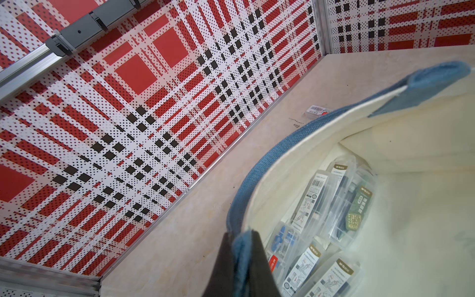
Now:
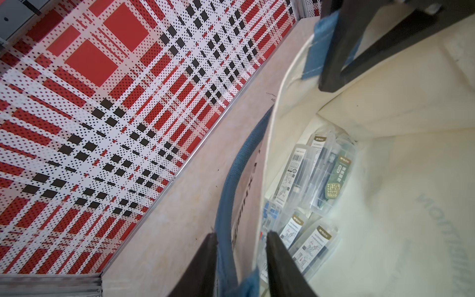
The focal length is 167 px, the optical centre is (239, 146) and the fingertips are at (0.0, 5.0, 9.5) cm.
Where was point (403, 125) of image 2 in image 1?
[436, 163]
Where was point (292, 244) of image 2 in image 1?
[309, 277]
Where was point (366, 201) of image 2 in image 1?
[391, 236]
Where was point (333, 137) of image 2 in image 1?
[354, 166]
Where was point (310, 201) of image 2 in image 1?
[329, 231]
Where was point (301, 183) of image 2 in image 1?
[321, 210]
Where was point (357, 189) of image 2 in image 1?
[379, 223]
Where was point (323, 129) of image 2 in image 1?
[343, 157]
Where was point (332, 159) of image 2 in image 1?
[352, 189]
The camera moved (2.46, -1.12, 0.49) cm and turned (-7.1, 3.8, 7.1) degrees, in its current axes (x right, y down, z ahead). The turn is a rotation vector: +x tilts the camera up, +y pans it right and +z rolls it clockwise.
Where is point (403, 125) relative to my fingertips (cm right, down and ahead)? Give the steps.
Match in image 1: (436, 163)
Lens distortion: small
Corrected for the turn = (436, 163) rotated by (7.1, -3.8, -7.1) degrees = (411, 120)
Disparity in x = 411 - 403 = 8 px, too small to triangulate
Estimated depth ≈ 18.9 cm
Right of the camera ≈ 18.7 cm
Down from the camera ≈ -2.2 cm
From the fingertips = (right, down, depth) - fingertips = (18.7, -2.2, 18.9) - (0.0, 5.0, 9.5) = (18.7, -7.2, 9.4) cm
Is that point where the fingertips would close? no
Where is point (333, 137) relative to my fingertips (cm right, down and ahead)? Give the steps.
Match in image 1: (354, 166)
Lens distortion: small
Corrected for the turn = (354, 166) rotated by (7.1, -3.8, -7.1) degrees = (338, 132)
Disparity in x = 338 - 333 = 5 px, too small to triangulate
Estimated depth ≈ 27.5 cm
Right of the camera = (x - centre x) * depth / focal length = (333 - 239) * 27.5 / 167 = 15.5 cm
Down from the camera = (y - centre y) * depth / focal length = (137 - 146) * 27.5 / 167 = -1.5 cm
From the fingertips = (right, down, depth) - fingertips = (15.5, -1.5, 27.5) - (0.0, 5.0, 9.5) = (15.5, -6.5, 18.0) cm
Is that point where the fingertips would close? no
